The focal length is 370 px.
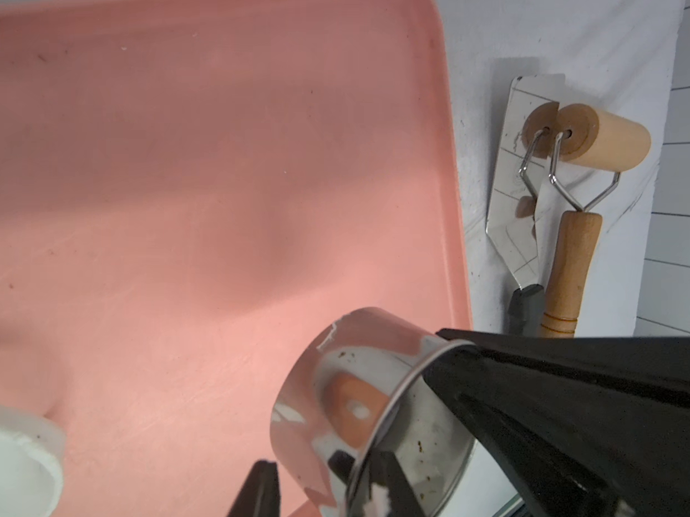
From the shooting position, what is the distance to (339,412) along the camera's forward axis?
10.4 cm

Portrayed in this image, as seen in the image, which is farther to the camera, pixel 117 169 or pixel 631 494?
pixel 117 169

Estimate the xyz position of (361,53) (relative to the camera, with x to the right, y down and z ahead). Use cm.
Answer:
(0.7, -10.1, 19.8)

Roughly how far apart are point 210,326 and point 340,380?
9.3cm

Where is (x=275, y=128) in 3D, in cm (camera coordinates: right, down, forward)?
(-3.4, -5.9, 17.9)

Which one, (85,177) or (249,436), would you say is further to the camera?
(249,436)

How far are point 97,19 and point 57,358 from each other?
0.124 meters

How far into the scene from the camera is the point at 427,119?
0.233 m

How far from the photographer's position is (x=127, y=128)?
0.140 metres

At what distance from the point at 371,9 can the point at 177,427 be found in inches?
8.69

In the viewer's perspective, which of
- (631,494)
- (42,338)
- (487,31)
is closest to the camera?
(631,494)

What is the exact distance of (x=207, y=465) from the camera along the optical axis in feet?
0.618

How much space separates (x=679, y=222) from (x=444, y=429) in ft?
1.717

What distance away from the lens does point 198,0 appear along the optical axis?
0.146m

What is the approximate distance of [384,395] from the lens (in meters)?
0.101

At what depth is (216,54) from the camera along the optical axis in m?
0.156

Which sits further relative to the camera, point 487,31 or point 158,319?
point 487,31

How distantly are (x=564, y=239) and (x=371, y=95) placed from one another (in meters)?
0.211

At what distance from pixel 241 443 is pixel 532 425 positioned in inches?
5.91

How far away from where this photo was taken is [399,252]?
0.245 metres

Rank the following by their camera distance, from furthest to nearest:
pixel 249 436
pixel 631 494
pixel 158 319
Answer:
pixel 249 436
pixel 158 319
pixel 631 494

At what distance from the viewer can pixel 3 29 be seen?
0.112 meters

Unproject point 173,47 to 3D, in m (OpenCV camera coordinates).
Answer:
(-0.070, -0.081, 0.145)
